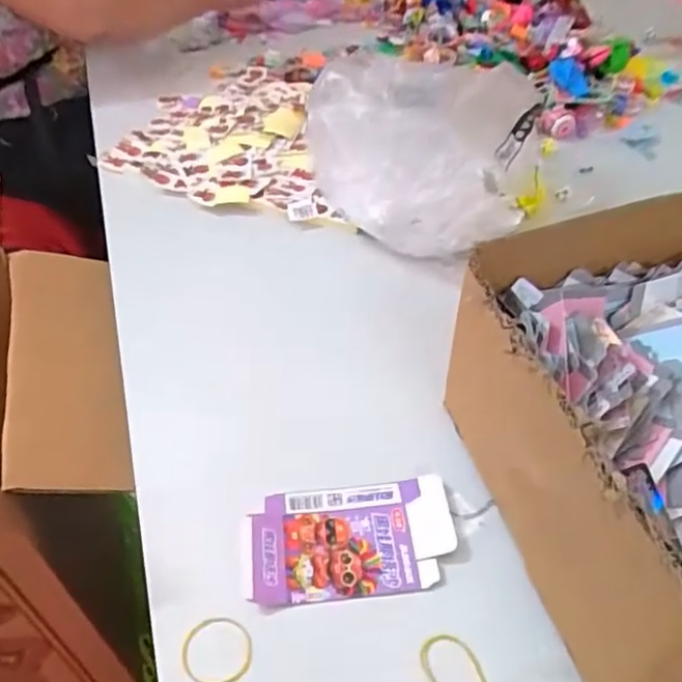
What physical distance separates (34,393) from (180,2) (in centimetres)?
66.7

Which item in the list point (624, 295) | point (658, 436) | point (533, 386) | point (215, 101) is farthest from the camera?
point (215, 101)

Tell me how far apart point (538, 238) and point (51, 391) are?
0.605 meters

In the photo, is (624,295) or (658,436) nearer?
(658,436)

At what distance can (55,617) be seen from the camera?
0.643 m

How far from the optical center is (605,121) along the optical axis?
89.6 cm

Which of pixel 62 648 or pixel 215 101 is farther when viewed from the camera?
pixel 215 101

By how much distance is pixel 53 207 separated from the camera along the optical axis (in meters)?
1.059

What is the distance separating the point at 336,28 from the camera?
1.120 meters

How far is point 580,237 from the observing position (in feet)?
1.540

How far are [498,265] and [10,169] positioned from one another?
2.878 feet

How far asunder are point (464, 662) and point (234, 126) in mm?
686

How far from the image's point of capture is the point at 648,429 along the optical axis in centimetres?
42.4

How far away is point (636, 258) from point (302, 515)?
0.321 m

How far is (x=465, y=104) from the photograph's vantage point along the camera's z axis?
682 millimetres

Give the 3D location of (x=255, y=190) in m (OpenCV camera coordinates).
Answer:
(-0.101, -0.178, 0.769)

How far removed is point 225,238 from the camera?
76.1cm

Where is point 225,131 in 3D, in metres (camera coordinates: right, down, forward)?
(-0.151, -0.274, 0.847)

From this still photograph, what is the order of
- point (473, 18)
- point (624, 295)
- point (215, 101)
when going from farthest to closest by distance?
point (473, 18), point (215, 101), point (624, 295)

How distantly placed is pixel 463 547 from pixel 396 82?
543 millimetres

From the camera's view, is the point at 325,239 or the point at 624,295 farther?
the point at 325,239

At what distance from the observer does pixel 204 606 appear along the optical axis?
430 millimetres

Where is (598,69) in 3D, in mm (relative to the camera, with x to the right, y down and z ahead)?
(384, -404, 969)
